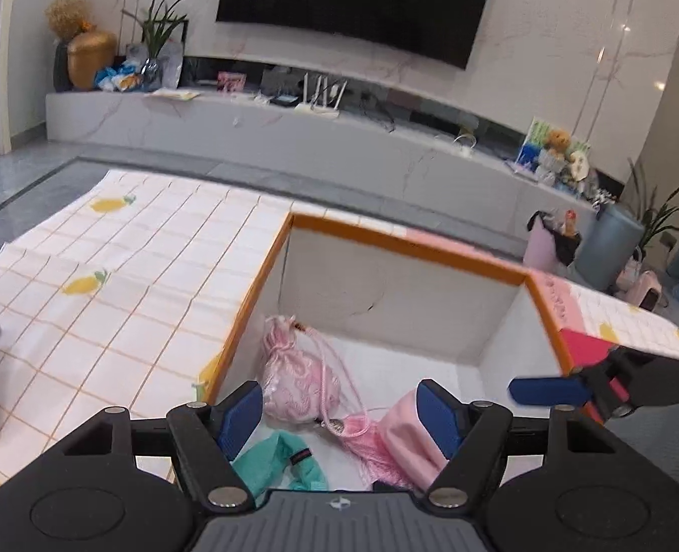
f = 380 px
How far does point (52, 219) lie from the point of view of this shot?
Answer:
38 cm.
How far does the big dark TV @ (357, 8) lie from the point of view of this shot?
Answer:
133 cm.
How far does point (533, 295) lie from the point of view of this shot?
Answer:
26 cm.
